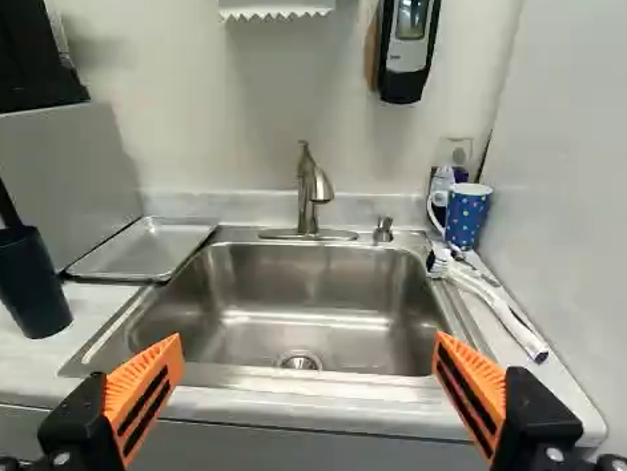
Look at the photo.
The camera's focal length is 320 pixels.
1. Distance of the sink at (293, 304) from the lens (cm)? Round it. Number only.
85
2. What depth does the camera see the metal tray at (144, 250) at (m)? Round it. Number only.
0.78
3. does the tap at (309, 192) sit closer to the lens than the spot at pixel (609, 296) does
no
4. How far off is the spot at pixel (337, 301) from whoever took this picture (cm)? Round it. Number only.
84
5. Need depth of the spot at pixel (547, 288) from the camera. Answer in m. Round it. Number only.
0.50
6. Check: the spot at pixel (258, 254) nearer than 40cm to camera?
no
